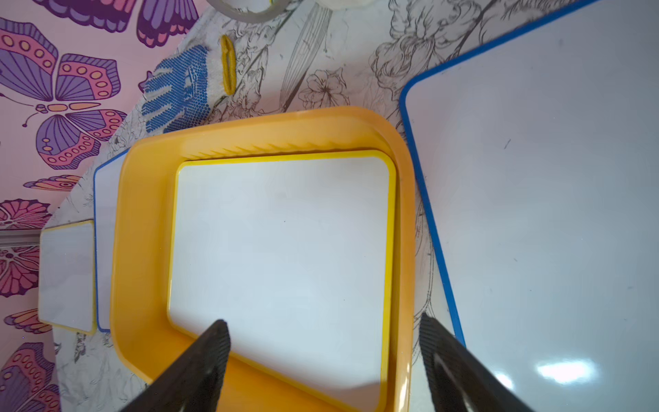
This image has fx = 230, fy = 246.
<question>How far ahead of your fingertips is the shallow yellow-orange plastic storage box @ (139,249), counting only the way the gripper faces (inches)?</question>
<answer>7.2 inches in the pointing direction.</answer>
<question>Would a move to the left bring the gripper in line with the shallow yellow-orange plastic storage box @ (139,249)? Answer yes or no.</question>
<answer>yes</answer>
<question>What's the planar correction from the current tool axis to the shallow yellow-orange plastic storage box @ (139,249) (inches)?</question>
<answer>Move the gripper 9.7 inches left and 4.0 inches down.</answer>
